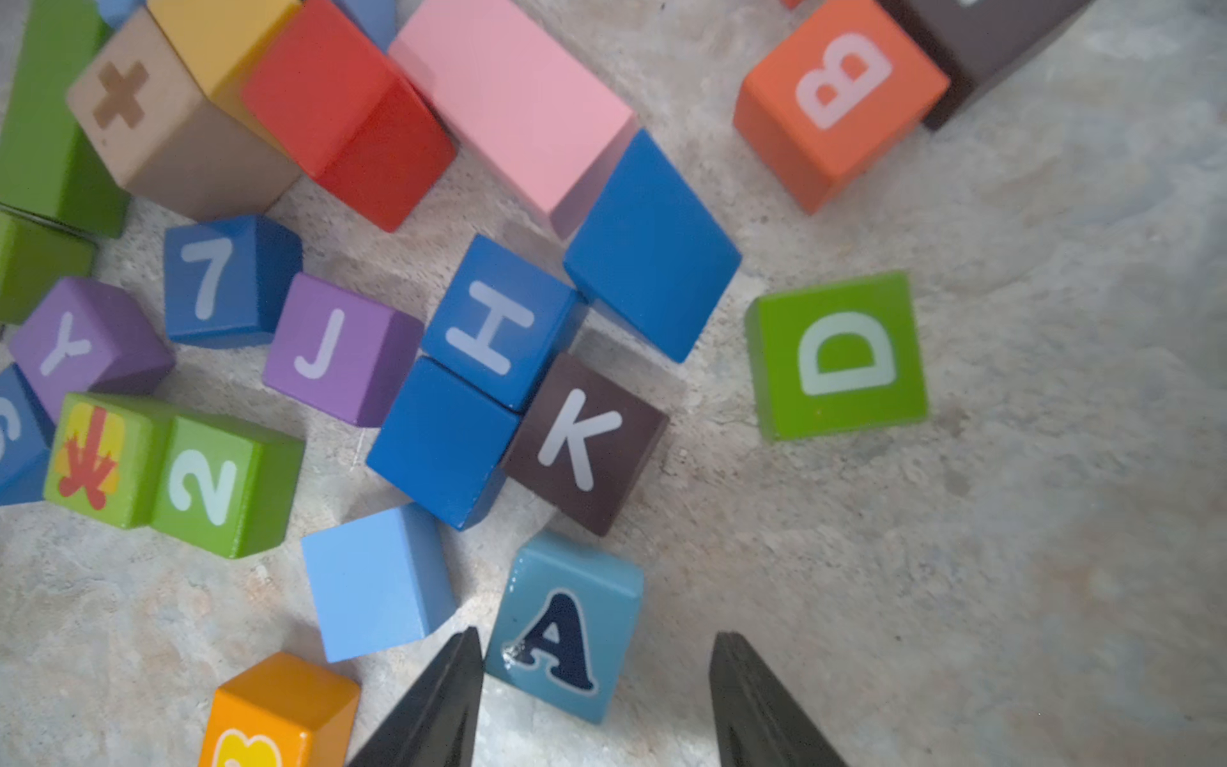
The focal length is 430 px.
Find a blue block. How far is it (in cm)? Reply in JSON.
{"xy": [569, 611], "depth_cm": 9.4}
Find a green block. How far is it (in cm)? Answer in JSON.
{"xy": [837, 371], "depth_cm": 9.1}
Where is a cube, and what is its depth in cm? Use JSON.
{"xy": [377, 571], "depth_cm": 10.7}
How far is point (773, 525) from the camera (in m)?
0.108
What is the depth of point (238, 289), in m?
0.115
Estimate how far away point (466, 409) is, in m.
0.104
